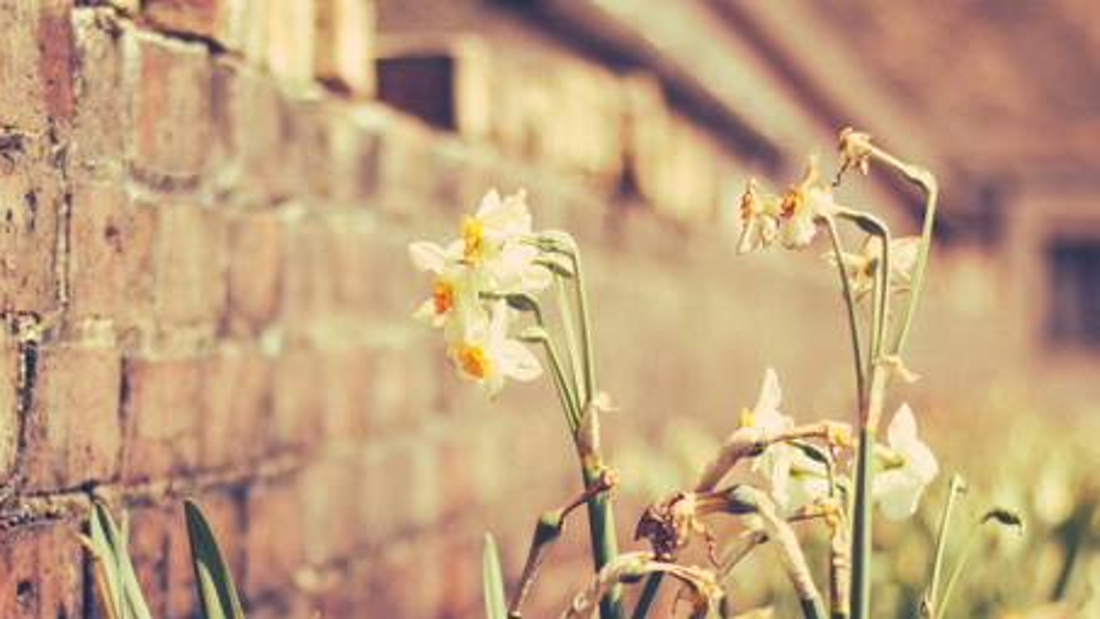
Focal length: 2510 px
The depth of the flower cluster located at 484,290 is 101.5cm.
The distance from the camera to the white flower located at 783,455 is 102.9cm.
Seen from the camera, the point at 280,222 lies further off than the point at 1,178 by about 29.7cm.
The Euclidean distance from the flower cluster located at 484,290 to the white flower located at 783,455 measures 14.1cm.
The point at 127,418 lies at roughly 118.0cm from the camera.
